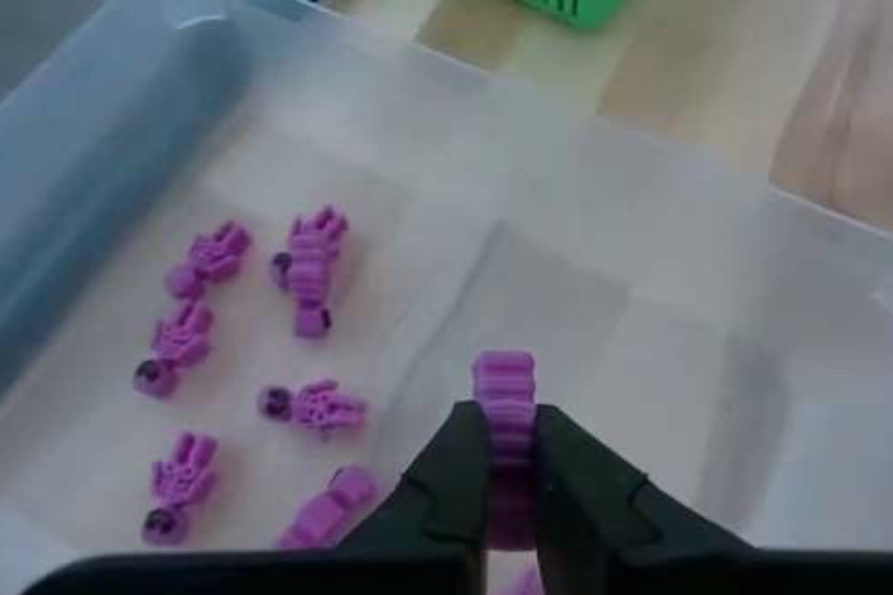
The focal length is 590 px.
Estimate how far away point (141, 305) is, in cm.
20.8
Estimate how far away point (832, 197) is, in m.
0.217
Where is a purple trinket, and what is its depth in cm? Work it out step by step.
Pixel: (504, 401)
Endpoints: (503, 350), (510, 550)
Size in pixels = √((510 - 503)² + (550 - 350)²) = 200 px
Real size ≈ 3.6 cm
Distance from the camera = focal length · real size / size in pixels = 590 · 3.6 / 200 = 10.6 cm
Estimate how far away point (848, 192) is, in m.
0.218
